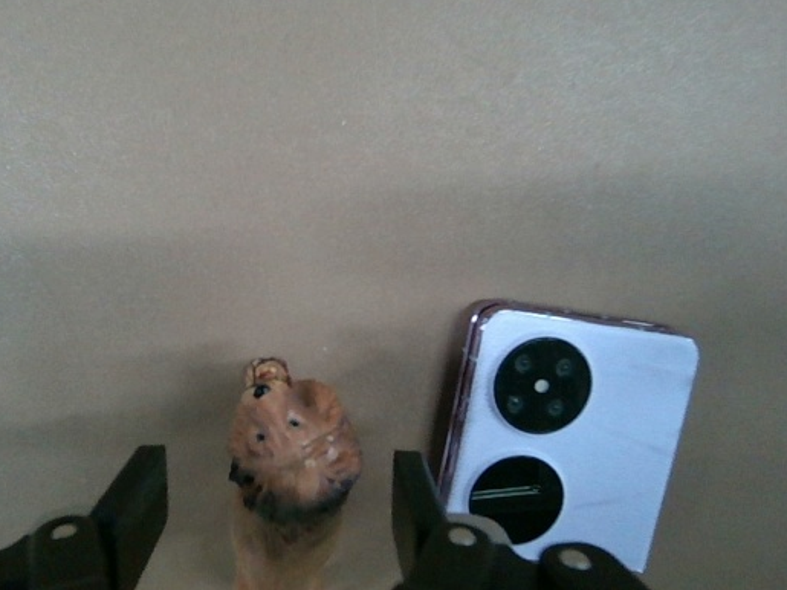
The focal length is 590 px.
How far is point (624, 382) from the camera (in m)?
0.182
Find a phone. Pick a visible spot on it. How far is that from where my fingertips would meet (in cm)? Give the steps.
Where the fingertips would meet: at (279, 502), depth ~ 16.4 cm
Phone: at (567, 410), depth ~ 18.2 cm
Forward = object depth - fingertip depth = 18.2 - 16.4 = 1.8 cm
Right of the fingertips ~ 8.8 cm
Down from the fingertips ~ -2.2 cm
Straight-line distance = sqrt(forward**2 + right**2 + down**2) = sqrt(1.8**2 + 8.8**2 + (-2.2)**2) = 9.2 cm
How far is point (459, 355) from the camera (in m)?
0.198
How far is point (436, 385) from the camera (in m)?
0.199
